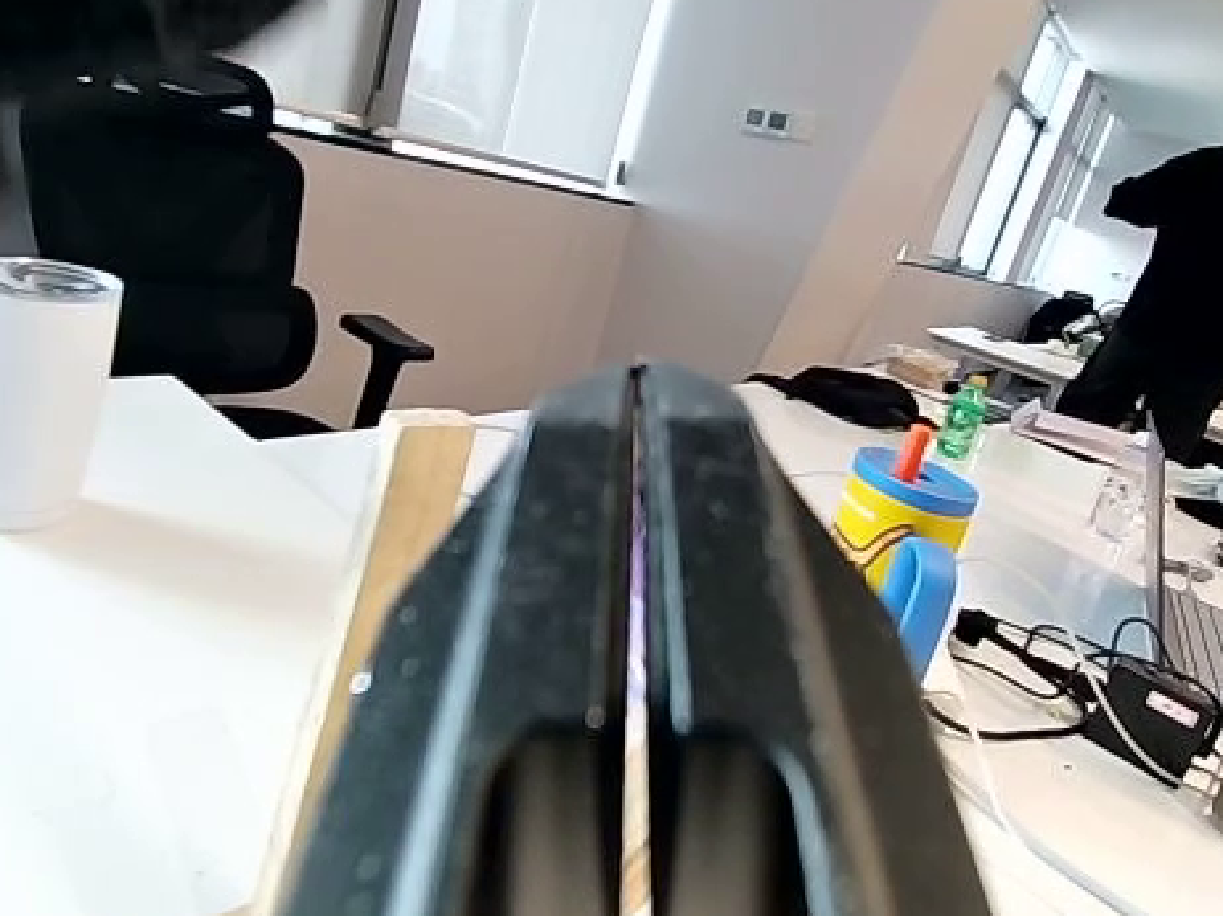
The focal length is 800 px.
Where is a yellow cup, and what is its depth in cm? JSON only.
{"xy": [893, 528], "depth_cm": 50.8}
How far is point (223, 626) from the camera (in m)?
0.510
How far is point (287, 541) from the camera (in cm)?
61.9
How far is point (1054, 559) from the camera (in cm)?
106.3
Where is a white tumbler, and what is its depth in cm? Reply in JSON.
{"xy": [30, 387], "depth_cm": 51.0}
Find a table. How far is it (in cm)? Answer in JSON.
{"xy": [101, 665], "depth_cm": 45.1}
